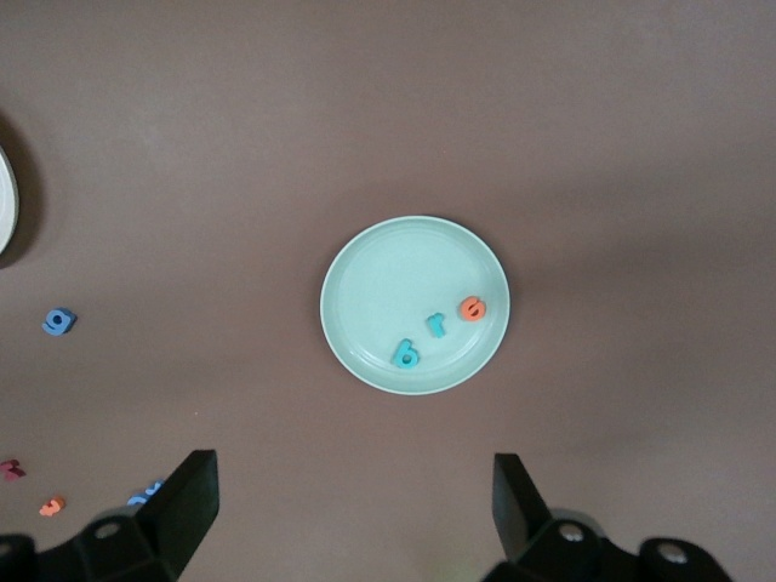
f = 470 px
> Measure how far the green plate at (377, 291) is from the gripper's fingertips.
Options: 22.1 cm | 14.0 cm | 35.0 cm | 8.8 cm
35.0 cm
